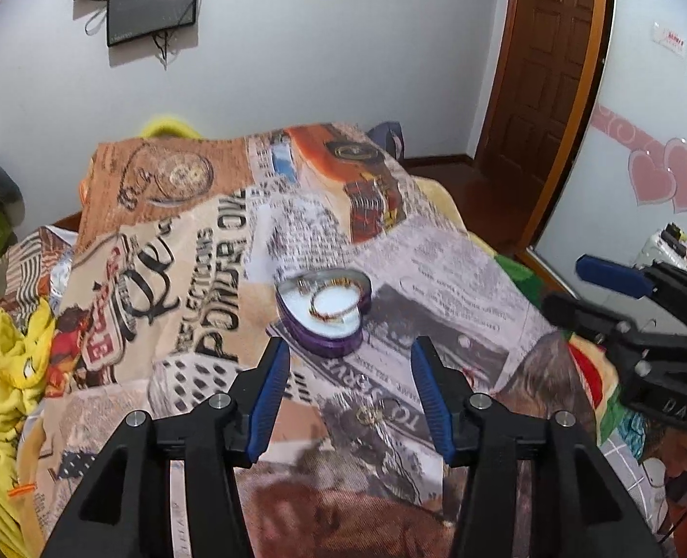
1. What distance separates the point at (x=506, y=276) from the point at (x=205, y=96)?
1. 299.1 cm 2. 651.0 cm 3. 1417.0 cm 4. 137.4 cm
4
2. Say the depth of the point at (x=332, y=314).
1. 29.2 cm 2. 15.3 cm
1
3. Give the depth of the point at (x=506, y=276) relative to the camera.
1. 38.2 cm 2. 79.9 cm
1
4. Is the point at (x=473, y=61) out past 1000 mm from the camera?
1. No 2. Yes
2
